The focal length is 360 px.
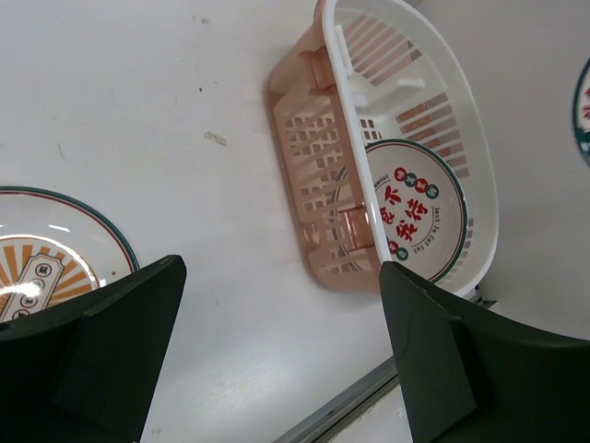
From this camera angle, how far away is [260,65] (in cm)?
53.3

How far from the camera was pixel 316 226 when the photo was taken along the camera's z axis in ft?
1.566

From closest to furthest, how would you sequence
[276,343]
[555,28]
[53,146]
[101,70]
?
1. [53,146]
2. [101,70]
3. [276,343]
4. [555,28]

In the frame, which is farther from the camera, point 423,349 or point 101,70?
point 101,70

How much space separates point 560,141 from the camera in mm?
705

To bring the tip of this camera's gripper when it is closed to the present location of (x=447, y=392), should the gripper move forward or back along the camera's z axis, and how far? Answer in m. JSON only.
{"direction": "back", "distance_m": 0.066}

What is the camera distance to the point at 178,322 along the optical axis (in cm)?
39.3

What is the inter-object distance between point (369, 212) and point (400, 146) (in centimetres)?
12.6

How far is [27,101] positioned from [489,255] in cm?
59.1

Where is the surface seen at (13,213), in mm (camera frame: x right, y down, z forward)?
(-246, -10, 313)

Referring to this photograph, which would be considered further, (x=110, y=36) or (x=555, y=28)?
(x=555, y=28)

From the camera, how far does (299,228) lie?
0.519 meters

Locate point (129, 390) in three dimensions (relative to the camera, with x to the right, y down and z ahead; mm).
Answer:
(-48, 48, 103)

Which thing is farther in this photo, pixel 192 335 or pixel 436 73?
pixel 436 73

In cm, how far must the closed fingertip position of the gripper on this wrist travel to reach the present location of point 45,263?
28.3

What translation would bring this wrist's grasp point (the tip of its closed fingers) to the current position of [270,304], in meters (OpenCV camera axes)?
(-0.026, 0.086, 0.320)

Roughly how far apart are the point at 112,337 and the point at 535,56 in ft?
2.907

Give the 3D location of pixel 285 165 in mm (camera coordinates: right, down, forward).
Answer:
(-14, -85, 524)

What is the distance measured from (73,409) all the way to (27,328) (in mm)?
20

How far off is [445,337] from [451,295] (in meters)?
0.020

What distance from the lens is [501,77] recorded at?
76.0 centimetres

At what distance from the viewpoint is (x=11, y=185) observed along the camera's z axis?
12.72 inches

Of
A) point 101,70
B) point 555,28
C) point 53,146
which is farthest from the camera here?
point 555,28

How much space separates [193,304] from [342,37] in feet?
1.293

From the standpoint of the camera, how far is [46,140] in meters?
0.346

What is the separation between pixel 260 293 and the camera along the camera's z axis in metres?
0.464

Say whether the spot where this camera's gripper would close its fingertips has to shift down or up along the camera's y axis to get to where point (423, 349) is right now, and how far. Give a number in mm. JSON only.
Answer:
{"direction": "down", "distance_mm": 18}
